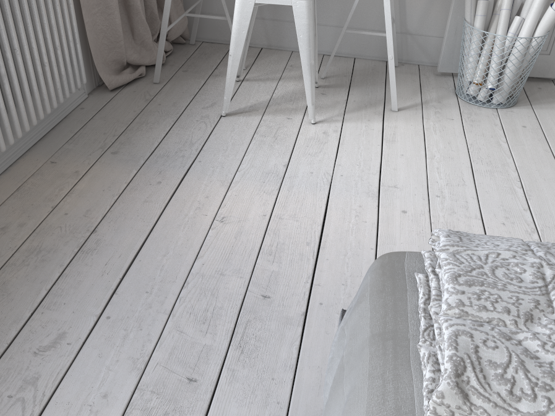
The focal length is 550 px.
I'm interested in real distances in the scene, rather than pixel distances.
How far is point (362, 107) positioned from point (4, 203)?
1533mm

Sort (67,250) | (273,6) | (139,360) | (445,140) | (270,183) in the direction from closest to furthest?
1. (139,360)
2. (67,250)
3. (270,183)
4. (445,140)
5. (273,6)

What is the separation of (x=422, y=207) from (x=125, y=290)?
101 centimetres

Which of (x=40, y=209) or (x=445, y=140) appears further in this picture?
(x=445, y=140)

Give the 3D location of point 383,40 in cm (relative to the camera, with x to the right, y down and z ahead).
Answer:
(57, -90, 295)

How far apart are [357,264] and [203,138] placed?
2.97 feet

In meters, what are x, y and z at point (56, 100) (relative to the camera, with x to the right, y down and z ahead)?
(-0.84, -0.41, 2.08)

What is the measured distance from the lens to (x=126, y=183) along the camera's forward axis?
192 centimetres

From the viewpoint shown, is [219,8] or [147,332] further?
[219,8]

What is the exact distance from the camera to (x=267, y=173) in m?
2.01

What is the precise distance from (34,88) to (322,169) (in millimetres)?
1055

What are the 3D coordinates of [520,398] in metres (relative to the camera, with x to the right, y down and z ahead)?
(0.25, 0.20, 0.57)

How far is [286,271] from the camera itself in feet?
5.20

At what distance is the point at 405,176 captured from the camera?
6.69ft

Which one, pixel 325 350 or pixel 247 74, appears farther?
pixel 247 74

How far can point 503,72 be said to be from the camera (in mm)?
2523

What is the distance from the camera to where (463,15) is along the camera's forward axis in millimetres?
2661

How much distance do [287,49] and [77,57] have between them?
4.14 ft

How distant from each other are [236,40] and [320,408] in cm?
151

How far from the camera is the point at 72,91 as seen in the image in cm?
216

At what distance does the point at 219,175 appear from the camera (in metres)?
1.99

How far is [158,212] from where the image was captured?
5.87ft

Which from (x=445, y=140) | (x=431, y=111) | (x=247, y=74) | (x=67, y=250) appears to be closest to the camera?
(x=67, y=250)
